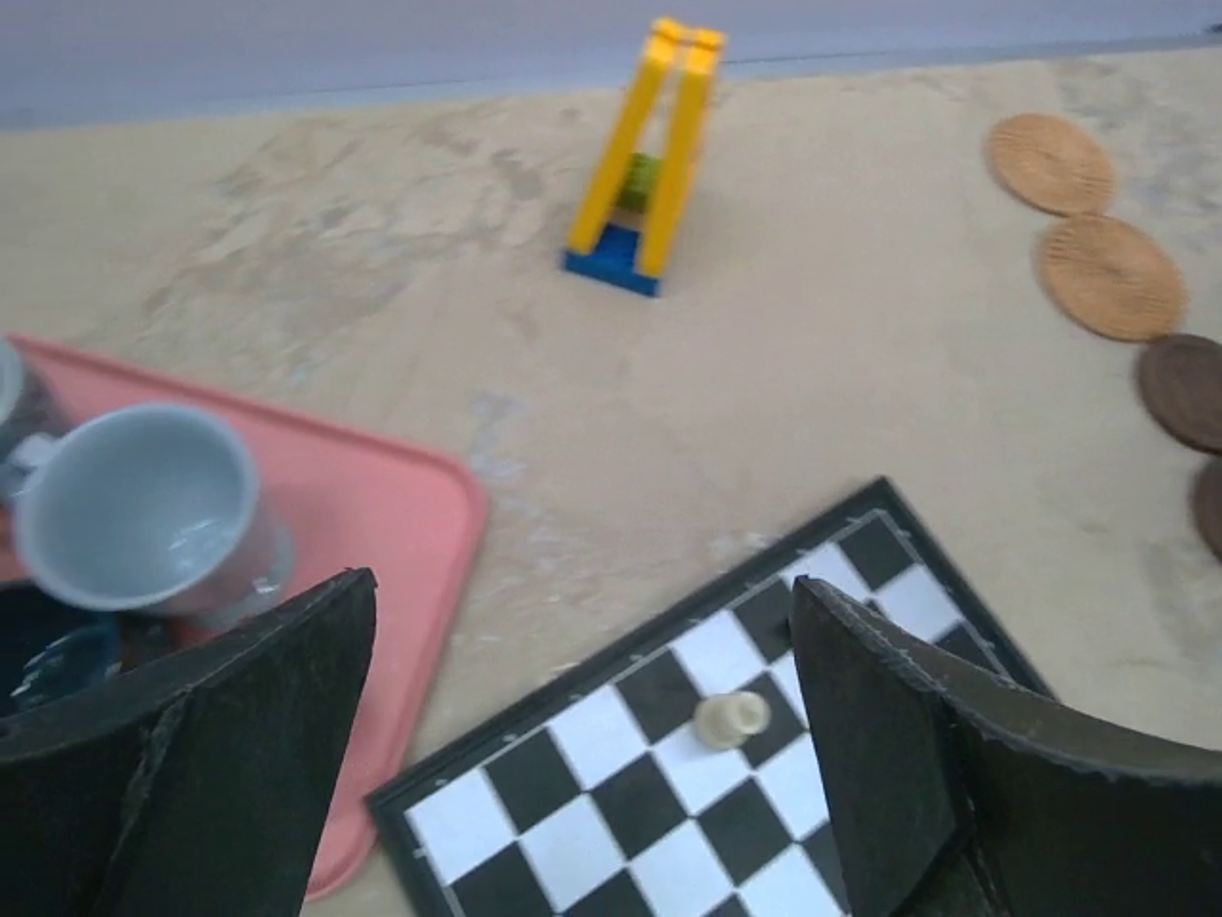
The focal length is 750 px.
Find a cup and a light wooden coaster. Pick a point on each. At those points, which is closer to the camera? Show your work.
Cup: pixel (142, 514), depth ≈ 33.4 cm
Light wooden coaster: pixel (1104, 272), depth ≈ 52.6 cm
Compare the depths: 33.4 < 52.6
Answer: cup
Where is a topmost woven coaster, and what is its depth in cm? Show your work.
Pixel: (1051, 163)
Edges: (992, 134), (1111, 194)
Apparent size = √((1111 - 992)² + (194 - 134)²) = 133 px
Real size ≈ 10.1 cm
Depth = focal length × real size / apparent size = 750 × 10.1 / 133 = 57.0 cm
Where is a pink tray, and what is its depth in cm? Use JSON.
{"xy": [392, 507], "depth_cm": 39.9}
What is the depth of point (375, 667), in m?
0.37
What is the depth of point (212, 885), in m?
0.09
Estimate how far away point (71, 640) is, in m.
0.35
